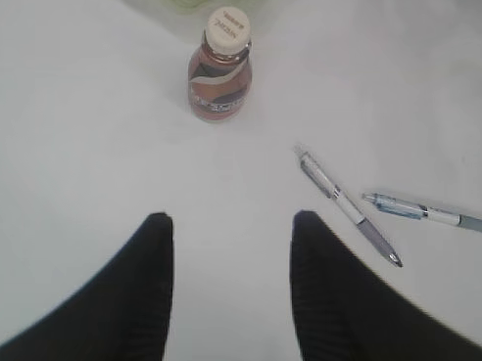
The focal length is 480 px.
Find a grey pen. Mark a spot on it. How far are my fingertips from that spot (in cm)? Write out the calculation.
Where the fingertips would meet: pixel (233, 246), depth ≈ 12.0 cm
Grey pen: pixel (309, 164), depth ≈ 47.5 cm
Forward = object depth − fingertip depth = 47.5 − 12.0 = 35.5 cm
Right of the fingertips ≈ 8.2 cm
Down from the fingertips ≈ 1.3 cm
Distance = √(forward² + right² + down²) = √(35.5² + 8.2² + 1.3²) = 36.5 cm
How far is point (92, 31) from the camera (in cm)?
50.1
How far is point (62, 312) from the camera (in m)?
0.076
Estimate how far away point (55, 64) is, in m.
0.489
